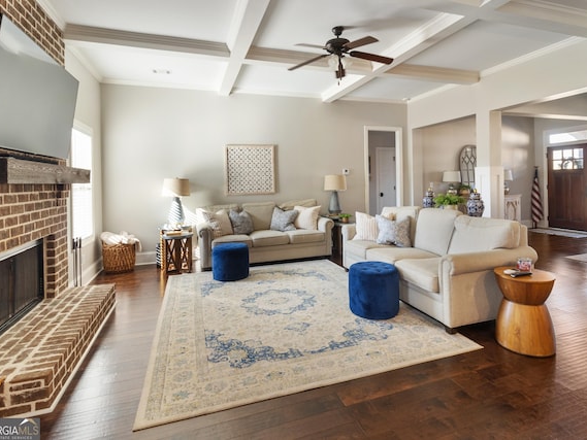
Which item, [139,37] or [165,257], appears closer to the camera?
[139,37]

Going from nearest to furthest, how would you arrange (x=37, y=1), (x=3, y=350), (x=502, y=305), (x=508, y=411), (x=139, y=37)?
(x=508, y=411) < (x=3, y=350) < (x=502, y=305) < (x=37, y=1) < (x=139, y=37)

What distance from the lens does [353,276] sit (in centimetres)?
311

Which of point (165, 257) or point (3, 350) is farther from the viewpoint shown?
point (165, 257)

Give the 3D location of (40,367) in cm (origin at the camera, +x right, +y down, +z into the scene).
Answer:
(-141, 82, 194)

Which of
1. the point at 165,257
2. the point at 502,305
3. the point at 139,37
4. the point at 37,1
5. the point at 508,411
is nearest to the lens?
the point at 508,411

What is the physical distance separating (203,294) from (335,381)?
2.20 metres

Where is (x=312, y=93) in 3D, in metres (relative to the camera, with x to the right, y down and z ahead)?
(0.35, -2.36, 6.29)

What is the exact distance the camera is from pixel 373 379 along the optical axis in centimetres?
211

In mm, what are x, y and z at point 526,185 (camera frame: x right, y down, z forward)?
(6007, -876, 8533)

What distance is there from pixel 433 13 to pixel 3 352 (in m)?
4.47

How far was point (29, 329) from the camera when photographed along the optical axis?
243cm

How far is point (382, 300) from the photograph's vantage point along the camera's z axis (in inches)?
116

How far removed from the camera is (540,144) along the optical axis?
27.7ft

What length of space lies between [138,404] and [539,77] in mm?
5643

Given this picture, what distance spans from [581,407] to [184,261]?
15.3ft

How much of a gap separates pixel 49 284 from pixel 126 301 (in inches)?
31.0

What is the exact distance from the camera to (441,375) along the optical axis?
2.13 m

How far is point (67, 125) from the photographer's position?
3.12 m

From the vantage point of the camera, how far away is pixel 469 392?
1.95m

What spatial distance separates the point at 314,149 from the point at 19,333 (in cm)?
512

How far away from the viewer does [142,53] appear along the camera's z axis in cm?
416

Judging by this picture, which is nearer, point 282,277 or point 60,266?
point 60,266
